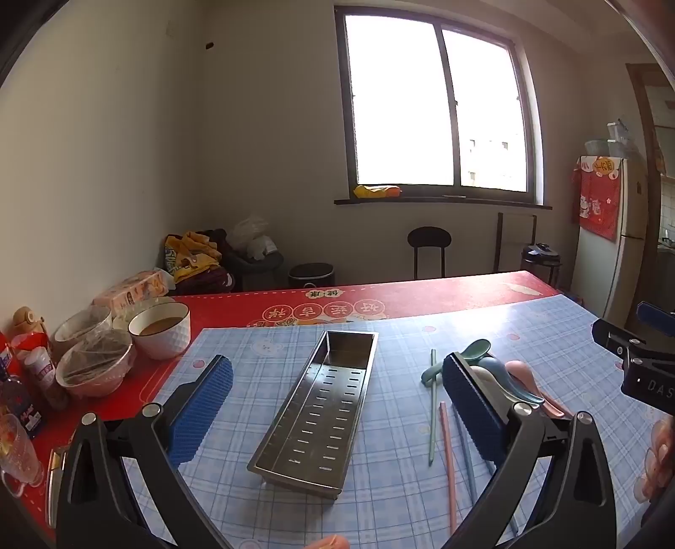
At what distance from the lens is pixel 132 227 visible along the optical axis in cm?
73.9

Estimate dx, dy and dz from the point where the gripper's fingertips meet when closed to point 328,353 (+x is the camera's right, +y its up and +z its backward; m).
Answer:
(-0.013, -0.093, -0.316)

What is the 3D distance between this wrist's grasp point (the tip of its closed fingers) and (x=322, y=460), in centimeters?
20.6

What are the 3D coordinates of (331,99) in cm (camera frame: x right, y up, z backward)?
(-2.3, 98.3, -115.8)

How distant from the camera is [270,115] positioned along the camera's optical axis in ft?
3.846

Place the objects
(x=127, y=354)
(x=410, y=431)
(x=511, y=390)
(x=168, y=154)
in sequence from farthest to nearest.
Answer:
(x=168, y=154)
(x=127, y=354)
(x=511, y=390)
(x=410, y=431)

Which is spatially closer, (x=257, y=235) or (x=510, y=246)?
(x=257, y=235)

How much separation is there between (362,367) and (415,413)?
0.126m

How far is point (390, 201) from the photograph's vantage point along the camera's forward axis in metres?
1.345

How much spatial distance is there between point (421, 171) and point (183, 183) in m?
1.355

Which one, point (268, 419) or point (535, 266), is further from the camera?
point (535, 266)

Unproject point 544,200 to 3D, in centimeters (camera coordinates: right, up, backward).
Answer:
(148.8, 57.0, -133.9)

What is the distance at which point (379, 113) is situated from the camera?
130.4cm

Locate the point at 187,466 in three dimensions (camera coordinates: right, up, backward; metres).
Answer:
(-0.181, -0.227, -0.219)

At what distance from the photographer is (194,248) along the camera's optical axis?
38.94 inches

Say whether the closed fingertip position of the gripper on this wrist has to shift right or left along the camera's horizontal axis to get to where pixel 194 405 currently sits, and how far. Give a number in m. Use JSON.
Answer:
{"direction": "left", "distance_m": 0.048}

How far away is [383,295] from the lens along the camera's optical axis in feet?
2.168

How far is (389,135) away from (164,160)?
4.050 feet

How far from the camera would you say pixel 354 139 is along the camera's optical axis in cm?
133.2

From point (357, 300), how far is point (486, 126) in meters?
1.613

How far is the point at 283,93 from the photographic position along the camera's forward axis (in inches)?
44.55

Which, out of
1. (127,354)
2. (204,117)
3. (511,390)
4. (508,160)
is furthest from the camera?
(508,160)

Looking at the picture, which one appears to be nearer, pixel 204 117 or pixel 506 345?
pixel 506 345

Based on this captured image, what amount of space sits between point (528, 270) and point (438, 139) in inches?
37.53

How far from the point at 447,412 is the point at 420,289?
1.376ft

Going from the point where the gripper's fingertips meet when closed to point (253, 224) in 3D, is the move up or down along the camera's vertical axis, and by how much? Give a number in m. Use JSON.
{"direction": "up", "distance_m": 0.298}

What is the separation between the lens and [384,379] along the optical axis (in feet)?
1.228
